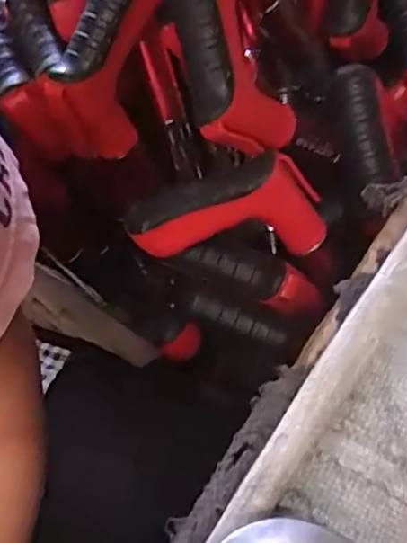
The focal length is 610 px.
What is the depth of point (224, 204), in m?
0.374
